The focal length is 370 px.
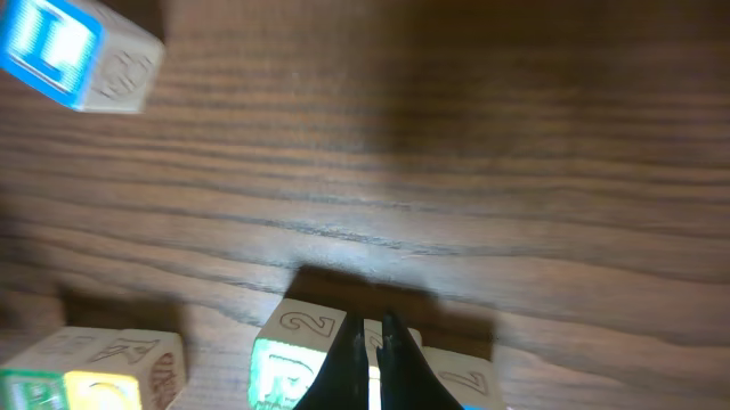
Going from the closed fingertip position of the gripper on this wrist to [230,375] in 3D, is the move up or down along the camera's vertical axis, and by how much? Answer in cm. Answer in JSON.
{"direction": "down", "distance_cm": 4.4}

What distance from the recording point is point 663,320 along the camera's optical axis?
0.456ft

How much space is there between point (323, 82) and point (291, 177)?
0.038m

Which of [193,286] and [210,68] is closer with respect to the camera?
[210,68]

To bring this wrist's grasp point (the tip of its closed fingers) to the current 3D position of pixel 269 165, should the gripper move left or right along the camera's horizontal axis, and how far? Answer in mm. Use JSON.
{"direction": "left", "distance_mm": 36}

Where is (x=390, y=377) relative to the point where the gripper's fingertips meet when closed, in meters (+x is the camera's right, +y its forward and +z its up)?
(0.005, -0.032, 0.005)

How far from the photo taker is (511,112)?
5.14 inches

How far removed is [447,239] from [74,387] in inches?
6.16

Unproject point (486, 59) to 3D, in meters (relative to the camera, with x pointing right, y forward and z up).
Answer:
(0.043, 0.128, 0.050)

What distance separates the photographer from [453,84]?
13.1 cm

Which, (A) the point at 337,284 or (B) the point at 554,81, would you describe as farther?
(A) the point at 337,284

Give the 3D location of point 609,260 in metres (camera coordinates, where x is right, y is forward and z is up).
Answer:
(0.092, 0.137, -0.021)

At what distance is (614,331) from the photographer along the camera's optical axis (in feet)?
0.466

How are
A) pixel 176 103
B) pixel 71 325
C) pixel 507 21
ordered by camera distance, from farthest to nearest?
1. pixel 71 325
2. pixel 176 103
3. pixel 507 21

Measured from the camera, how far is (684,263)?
13.4 centimetres

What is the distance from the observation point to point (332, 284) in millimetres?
153

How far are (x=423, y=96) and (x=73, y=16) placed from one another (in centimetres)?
11.5

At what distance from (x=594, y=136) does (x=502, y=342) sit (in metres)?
0.086

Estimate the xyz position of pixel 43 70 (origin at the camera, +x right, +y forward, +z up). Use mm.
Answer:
(-101, 116, 42)

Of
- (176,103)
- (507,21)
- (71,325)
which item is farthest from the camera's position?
(71,325)

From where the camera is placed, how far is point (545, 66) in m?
0.126

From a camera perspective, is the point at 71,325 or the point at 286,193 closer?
the point at 286,193

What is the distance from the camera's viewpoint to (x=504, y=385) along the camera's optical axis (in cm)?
15.3

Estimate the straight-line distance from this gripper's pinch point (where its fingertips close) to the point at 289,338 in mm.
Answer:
45

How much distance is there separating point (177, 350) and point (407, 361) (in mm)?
139

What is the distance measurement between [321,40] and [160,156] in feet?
0.264

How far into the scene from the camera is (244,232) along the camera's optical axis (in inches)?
6.01
